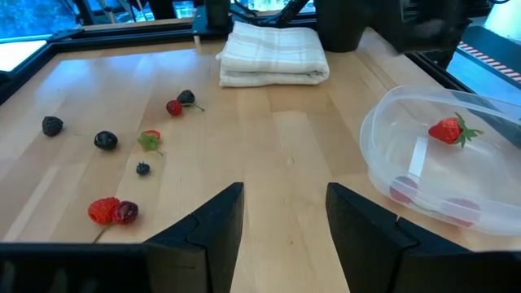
**If a hook dragged the berry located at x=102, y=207 horizontally until it lined up with the picture's centre, would it move right or left?**
Right.

**If this picture were rotated 180 degrees, would the berry end up to the right or left of the red strawberry located at x=457, y=206?**
Right.

**Should a hand pushing the red strawberry located at x=457, y=206 toward the gripper rest on its left side, camera's view?**
No.

